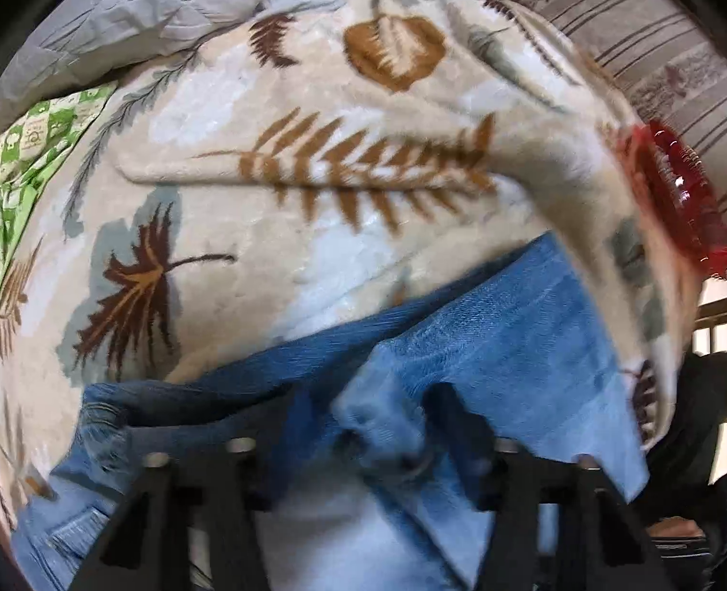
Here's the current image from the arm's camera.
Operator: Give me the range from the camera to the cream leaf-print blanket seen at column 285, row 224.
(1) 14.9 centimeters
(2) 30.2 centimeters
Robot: (1)
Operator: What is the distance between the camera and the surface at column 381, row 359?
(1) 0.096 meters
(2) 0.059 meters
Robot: (1)
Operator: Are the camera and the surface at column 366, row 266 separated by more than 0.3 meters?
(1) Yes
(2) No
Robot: (2)
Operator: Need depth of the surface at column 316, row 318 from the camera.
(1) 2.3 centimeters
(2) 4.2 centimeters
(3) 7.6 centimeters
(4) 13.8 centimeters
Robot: (4)
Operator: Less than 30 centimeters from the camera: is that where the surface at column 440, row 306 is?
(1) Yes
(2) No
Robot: (1)
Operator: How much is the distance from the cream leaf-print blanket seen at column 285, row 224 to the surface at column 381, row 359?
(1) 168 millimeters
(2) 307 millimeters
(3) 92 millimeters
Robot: (3)
